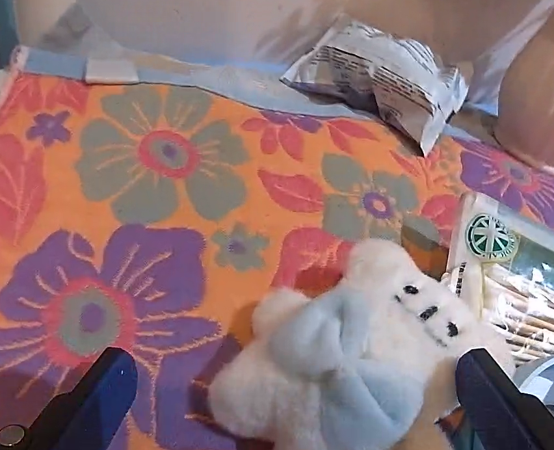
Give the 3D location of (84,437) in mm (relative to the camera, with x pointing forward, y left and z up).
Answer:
(75, 45, -48)

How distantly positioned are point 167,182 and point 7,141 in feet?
0.317

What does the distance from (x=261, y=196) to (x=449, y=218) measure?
10.6 cm

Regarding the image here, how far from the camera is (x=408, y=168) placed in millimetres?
237

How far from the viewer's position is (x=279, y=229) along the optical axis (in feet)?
0.607

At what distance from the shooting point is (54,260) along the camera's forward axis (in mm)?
152

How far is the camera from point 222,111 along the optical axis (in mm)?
237

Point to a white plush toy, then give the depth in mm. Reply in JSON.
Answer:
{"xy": [351, 376], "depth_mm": 98}

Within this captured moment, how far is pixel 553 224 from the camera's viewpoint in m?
0.226

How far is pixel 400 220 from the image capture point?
0.202 meters

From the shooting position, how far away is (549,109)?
23.7cm

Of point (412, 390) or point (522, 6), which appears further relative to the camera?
point (522, 6)

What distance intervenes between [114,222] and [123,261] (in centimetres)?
2.3

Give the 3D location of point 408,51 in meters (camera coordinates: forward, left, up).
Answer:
(0.247, -0.089, 0.120)

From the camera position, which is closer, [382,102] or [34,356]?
[34,356]

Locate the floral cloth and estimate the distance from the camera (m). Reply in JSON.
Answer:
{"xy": [143, 207], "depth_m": 0.181}

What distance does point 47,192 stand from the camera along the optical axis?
17.1cm

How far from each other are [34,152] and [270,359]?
163mm

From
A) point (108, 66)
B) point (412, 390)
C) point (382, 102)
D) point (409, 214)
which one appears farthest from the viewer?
point (382, 102)
